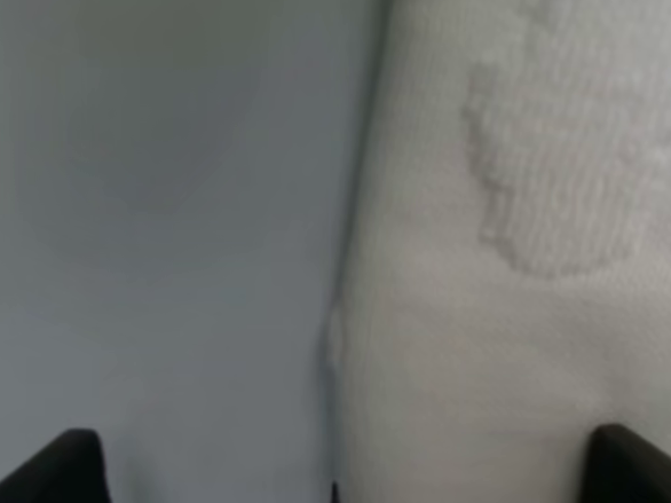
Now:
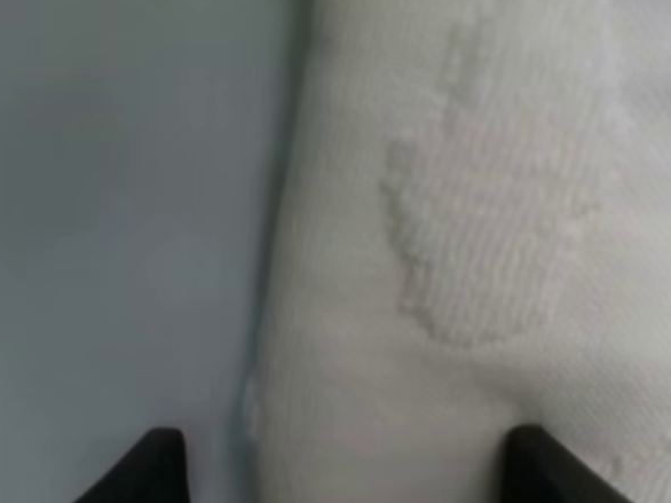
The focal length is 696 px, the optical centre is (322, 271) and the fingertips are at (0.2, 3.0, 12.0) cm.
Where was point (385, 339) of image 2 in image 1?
[465, 268]
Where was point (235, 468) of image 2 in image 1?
[317, 393]
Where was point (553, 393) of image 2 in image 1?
[640, 334]
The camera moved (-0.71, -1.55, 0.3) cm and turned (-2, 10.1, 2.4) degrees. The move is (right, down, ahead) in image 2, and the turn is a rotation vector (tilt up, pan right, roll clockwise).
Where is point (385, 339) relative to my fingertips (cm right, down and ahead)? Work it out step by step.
In image 1: (465, 268)
Lens distortion: small
Corrected for the turn = (465, 268) rotated by (2, -10.1, -2.4) degrees = (340, 241)
Disparity in y = 241 - 339 = -98 px
Pixels from centre = 241 - 271 = -30 px
Depth = (focal length * move down - pixels from centre * move ahead) / disparity = (696 * (-1.55) - (-30) * 0.3) / (-98) = (-1078.8 - (-9)) / (-98) = -1069.8 / (-98) = 10.9 cm
Right of the camera = (x - centre x) * depth / focal length = (385 - 322) * 10.9 / 696 = 1.0 cm
Down from the camera = (y - centre y) * depth / focal length = (339 - 271) * 10.9 / 696 = 1.1 cm
From the fingertips = (right, down, depth) - fingertips = (1.0, 1.1, 10.9) - (0.2, 3.0, 12.0) = (0.8, -1.9, -1.1) cm
If I closed now, would that point be between the fingertips? no
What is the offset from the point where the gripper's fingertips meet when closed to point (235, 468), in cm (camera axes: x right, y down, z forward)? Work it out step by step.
In image 1: (317, 393)
Lens distortion: small
Corrected for the turn = (317, 393) rotated by (2, -10.1, -2.4) degrees = (198, 373)
Disparity in y = 373 - 468 = -95 px
Pixels from centre = 373 - 271 = 102 px
Depth = (focal length * move down - pixels from centre * move ahead) / disparity = (696 * (-1.55) - 102 * 0.3) / (-95) = (-1078.8 - 30.6) / (-95) = -1109.4 / (-95) = 11.7 cm
Right of the camera = (x - centre x) * depth / focal length = (235 - 322) * 11.7 / 696 = -1.5 cm
Down from the camera = (y - centre y) * depth / focal length = (468 - 271) * 11.7 / 696 = 3.3 cm
From the fingertips = (right, down, depth) - fingertips = (-1.5, 3.3, 11.7) - (0.2, 3.0, 12.0) = (-1.7, 0.3, -0.3) cm
If I closed now, would that point be between the fingertips? yes
